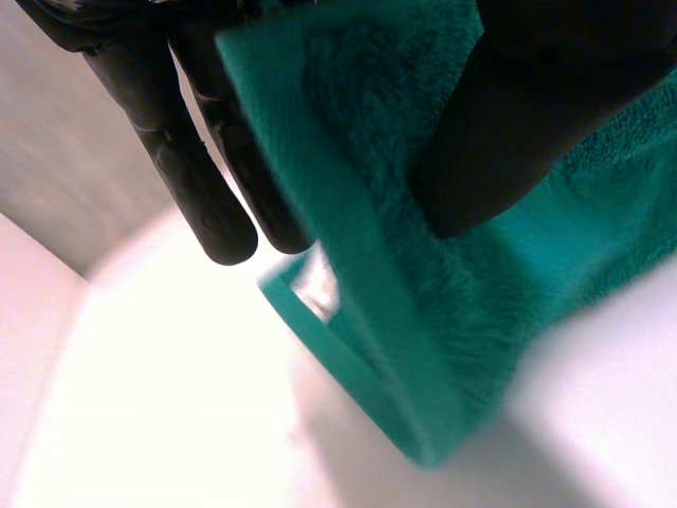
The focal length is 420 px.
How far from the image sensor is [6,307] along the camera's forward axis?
19.65 inches

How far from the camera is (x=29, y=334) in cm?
50.0

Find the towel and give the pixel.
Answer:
(423,275)

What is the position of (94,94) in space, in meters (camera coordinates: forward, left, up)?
(0.607, 0.361, 0.240)

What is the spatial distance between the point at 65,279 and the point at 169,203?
0.199 metres

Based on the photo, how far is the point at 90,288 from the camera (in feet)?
2.111

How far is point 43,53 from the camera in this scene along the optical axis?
0.567m

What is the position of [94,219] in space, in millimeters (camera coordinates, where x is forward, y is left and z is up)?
(676, 402, 62)

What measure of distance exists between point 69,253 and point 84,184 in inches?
4.80

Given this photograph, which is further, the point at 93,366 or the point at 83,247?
the point at 83,247

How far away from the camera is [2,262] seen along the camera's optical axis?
54.4 centimetres

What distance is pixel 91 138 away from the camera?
0.628 m

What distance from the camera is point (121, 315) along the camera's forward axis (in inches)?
19.78

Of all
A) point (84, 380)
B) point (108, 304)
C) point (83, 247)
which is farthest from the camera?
point (83, 247)

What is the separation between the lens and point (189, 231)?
583 millimetres

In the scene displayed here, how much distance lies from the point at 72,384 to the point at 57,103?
16.10 inches

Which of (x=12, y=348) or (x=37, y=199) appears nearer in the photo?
(x=12, y=348)

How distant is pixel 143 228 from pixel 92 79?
236 millimetres
